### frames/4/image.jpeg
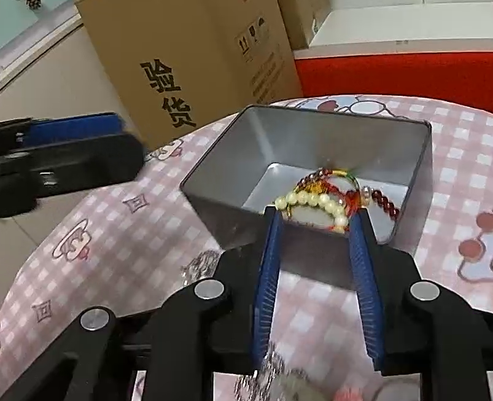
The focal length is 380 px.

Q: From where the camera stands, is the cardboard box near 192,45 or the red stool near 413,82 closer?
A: The cardboard box.
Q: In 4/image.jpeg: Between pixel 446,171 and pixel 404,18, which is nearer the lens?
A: Pixel 446,171.
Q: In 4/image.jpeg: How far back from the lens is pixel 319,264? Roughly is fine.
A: 22 cm.
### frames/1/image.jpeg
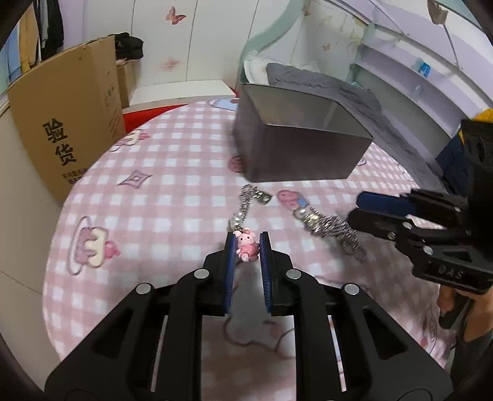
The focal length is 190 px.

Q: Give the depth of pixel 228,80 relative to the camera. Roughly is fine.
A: 123 cm.
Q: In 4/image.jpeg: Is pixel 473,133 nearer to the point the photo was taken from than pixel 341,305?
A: No.
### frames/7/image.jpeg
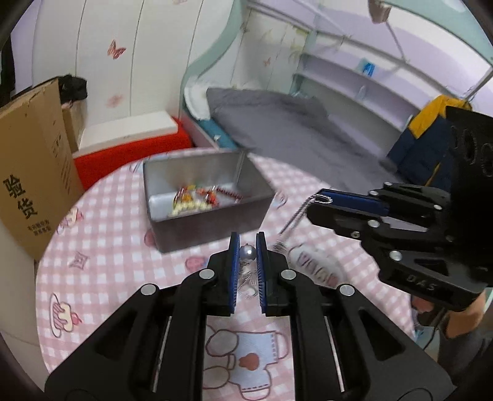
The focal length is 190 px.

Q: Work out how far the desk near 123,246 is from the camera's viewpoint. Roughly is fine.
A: 18 cm.
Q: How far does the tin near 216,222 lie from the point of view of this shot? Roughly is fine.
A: 20 cm.
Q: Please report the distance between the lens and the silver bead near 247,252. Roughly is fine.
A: 12 cm.
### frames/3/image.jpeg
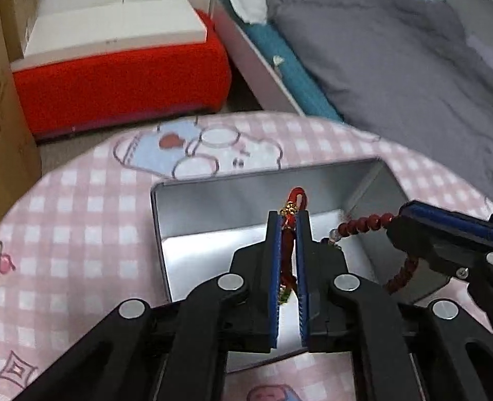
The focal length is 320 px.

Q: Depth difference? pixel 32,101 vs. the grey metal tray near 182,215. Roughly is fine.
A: 63 cm.
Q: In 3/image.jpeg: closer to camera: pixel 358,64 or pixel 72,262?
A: Pixel 72,262.
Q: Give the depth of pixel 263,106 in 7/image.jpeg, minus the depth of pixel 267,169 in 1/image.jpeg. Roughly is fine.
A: 103 cm.
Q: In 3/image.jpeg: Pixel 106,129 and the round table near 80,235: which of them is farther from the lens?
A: Pixel 106,129.
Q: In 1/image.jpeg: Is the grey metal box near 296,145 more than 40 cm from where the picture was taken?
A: No.
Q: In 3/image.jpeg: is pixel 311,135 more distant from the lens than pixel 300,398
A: Yes.
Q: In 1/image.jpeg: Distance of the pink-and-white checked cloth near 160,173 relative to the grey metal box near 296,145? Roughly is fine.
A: 13 cm.
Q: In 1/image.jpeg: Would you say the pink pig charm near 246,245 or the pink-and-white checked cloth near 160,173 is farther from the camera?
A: The pink-and-white checked cloth.
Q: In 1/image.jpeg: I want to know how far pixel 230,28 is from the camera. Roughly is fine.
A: 90 cm.
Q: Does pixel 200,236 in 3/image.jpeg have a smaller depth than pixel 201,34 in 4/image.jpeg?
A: Yes.
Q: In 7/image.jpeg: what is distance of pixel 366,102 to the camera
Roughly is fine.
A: 120 cm.
